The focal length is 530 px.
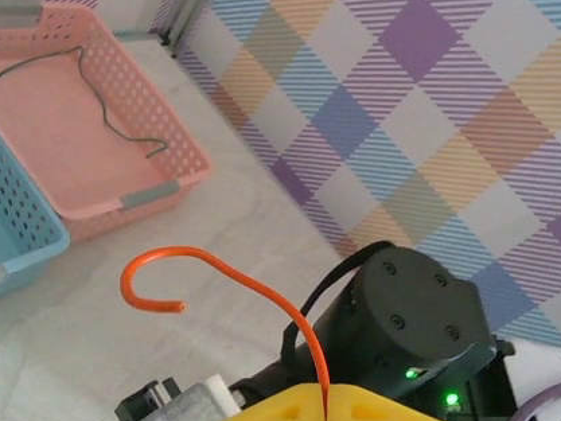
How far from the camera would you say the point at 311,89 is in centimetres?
83.9

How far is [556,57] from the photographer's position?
2.025 ft

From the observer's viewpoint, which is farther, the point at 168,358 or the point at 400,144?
the point at 400,144

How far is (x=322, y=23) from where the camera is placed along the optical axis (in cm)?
79.2

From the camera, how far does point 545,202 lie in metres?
0.678

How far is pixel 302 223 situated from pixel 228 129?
19.4 cm

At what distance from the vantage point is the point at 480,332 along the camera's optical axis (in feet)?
0.733

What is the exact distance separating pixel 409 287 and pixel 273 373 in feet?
0.289

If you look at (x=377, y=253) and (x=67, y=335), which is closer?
(x=377, y=253)

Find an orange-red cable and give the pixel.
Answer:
[252, 287]

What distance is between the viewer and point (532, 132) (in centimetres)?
66.1

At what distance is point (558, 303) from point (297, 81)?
51.3cm

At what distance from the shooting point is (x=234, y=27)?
0.889m

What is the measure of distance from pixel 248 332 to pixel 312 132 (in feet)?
1.189

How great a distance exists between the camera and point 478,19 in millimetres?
659

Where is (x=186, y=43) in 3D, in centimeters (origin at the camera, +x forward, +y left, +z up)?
(95.7, 16.6, 29.7)

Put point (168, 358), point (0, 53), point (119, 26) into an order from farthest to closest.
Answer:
point (119, 26) > point (0, 53) > point (168, 358)

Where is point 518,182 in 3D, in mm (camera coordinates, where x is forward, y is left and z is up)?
(691, -322, 38)
